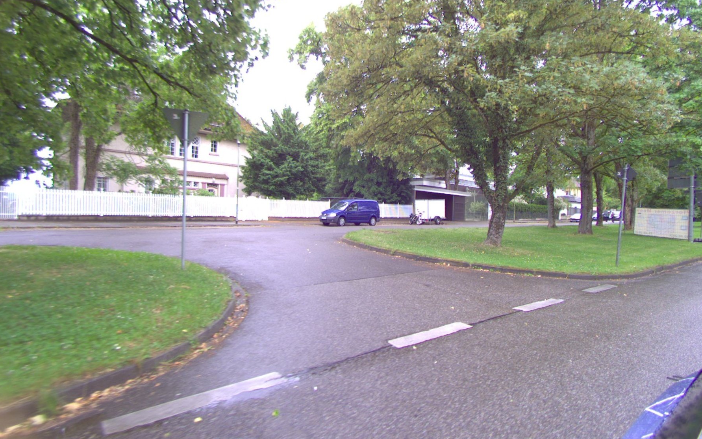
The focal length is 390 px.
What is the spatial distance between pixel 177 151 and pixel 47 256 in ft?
78.3

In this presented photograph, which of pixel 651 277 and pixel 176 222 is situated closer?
pixel 651 277

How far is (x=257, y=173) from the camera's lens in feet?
94.5

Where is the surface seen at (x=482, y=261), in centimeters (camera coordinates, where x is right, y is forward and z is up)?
(356, 1070, -109)

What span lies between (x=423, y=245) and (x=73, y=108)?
1078 centimetres

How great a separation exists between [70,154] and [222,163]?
1284cm

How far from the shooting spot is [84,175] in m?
20.9

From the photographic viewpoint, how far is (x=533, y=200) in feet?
228

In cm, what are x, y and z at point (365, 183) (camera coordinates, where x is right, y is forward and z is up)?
(136, 3616, 323)

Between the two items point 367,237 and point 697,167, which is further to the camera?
point 697,167

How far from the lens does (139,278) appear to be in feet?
21.6

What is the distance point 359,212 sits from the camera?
26648 mm

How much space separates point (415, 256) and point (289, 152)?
2109cm

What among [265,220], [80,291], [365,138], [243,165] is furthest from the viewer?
[243,165]

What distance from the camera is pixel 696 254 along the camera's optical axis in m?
15.5

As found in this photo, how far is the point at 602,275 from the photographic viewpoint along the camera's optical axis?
1008cm

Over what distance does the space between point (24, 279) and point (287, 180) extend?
22.9 metres

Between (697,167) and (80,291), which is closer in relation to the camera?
(80,291)

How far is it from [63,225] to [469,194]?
39784 mm

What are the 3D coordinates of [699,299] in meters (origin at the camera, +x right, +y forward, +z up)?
(6.57, 7.49, -1.44)

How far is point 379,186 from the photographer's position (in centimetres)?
3683

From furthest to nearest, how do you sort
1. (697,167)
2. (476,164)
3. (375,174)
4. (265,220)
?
(375,174), (265,220), (697,167), (476,164)

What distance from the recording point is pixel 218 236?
13.9 m
